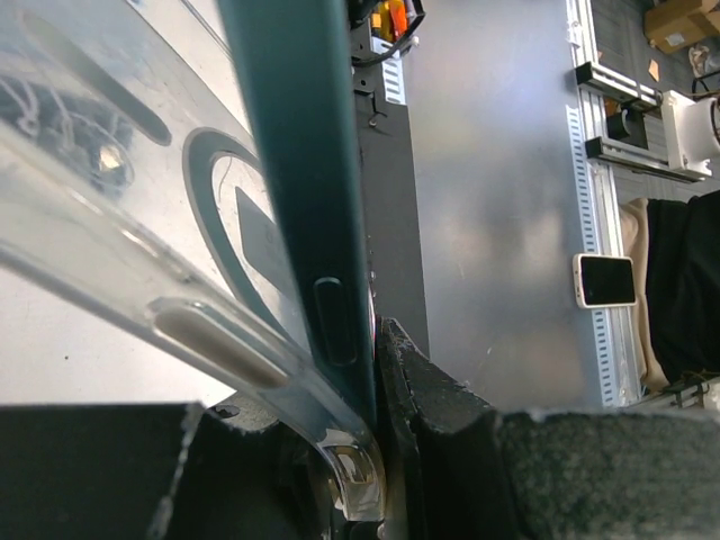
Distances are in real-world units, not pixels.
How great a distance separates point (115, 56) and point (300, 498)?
0.361 m

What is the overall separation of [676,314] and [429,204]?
0.617 m

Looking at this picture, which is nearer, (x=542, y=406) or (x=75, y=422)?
(x=75, y=422)

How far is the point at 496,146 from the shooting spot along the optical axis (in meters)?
0.571

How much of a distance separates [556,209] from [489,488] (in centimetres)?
66.6

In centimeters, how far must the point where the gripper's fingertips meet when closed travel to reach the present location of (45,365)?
24.4

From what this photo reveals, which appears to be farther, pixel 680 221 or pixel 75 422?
pixel 680 221

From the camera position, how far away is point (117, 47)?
31.9 centimetres

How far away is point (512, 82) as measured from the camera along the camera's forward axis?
2.000 feet

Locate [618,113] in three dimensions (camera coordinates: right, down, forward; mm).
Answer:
(446, -279, 755)

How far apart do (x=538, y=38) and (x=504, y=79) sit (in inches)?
5.16

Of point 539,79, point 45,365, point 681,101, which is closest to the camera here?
point 45,365

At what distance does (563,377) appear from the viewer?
0.589 m

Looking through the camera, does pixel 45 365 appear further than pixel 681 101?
No

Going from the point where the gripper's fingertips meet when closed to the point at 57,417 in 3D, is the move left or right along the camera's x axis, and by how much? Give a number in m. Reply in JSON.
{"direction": "left", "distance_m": 0.023}

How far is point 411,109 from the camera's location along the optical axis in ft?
1.620

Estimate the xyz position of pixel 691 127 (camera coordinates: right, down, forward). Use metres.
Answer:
(0.609, -0.270, 0.803)

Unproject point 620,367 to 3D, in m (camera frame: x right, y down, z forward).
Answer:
(0.401, 0.144, 0.675)

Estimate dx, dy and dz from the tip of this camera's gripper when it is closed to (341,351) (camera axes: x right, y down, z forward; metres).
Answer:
(-0.003, -0.005, -0.076)

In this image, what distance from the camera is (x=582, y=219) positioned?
66.6 centimetres

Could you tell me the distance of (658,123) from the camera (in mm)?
833

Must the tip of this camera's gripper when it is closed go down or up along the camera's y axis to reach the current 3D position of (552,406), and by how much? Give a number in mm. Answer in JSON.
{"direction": "down", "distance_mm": 154}

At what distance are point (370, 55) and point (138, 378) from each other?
0.375 meters

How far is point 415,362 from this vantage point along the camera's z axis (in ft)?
0.331

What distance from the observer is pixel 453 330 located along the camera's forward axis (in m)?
0.486

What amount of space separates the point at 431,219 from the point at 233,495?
468mm

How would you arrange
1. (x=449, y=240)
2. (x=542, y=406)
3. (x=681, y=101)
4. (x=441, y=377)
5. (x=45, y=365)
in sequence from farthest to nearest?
(x=681, y=101) > (x=542, y=406) > (x=449, y=240) > (x=45, y=365) > (x=441, y=377)
